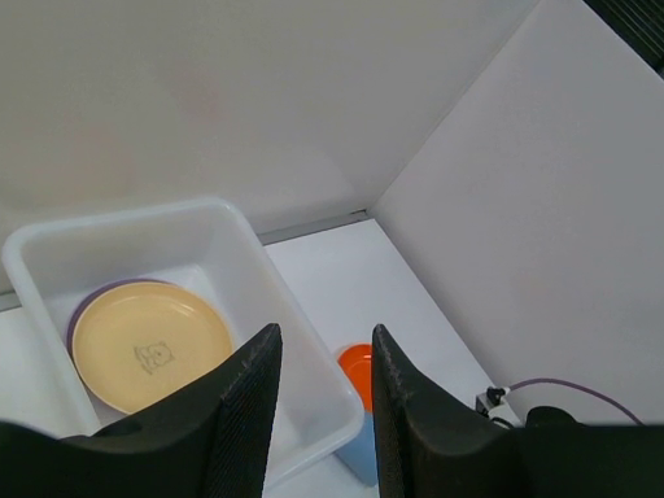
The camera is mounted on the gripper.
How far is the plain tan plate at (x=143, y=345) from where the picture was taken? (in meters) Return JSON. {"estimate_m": 0.669}
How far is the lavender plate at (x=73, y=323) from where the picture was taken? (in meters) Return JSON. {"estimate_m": 0.638}
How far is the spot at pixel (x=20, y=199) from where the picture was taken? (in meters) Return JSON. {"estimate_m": 0.551}
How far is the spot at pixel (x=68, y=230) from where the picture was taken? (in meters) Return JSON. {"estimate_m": 0.610}
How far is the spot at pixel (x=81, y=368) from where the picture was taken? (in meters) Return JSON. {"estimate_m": 0.597}
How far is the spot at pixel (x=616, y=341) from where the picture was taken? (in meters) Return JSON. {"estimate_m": 0.820}
